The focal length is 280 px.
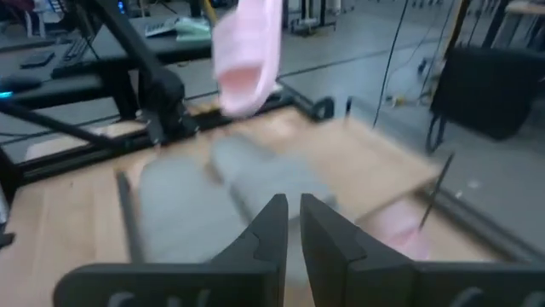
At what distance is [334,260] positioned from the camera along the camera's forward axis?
0.071 metres

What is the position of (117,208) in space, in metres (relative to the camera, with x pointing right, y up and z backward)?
(-0.307, -0.108, -0.554)

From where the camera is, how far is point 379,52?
380.6 cm

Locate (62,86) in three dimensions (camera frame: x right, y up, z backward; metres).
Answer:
(-0.696, 0.230, -0.918)

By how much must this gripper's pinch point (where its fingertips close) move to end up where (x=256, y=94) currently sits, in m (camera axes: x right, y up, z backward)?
(-0.025, 0.089, -0.212)

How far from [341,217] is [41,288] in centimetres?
54.5

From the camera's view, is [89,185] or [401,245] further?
[89,185]

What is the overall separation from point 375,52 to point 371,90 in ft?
4.062

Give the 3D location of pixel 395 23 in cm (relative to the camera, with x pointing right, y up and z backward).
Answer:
(230.8, 240.5, -500.5)

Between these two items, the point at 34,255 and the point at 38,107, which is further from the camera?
the point at 38,107

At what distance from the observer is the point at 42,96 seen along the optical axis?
2.877ft

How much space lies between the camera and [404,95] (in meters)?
2.772

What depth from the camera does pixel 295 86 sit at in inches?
120.99

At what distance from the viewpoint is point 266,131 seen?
761mm

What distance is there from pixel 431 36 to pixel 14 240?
16.220 ft

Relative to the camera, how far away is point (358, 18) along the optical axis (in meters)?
5.195

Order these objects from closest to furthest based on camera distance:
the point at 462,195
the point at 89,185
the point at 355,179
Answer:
the point at 355,179 < the point at 89,185 < the point at 462,195

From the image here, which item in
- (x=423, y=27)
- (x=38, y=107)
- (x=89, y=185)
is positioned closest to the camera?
(x=89, y=185)

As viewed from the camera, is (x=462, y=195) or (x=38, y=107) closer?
(x=38, y=107)

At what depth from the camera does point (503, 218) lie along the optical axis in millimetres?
1573

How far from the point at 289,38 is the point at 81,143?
4.282 m

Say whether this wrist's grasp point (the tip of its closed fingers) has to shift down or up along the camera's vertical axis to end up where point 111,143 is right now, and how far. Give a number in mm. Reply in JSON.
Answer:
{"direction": "up", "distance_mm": 46}

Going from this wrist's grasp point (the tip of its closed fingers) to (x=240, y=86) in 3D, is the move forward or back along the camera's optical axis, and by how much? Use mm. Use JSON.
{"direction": "forward", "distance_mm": 228}

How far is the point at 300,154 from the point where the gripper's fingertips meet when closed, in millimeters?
326

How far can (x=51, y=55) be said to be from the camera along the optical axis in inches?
43.85

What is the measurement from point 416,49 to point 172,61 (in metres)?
3.824

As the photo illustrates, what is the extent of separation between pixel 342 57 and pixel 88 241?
12.424 feet
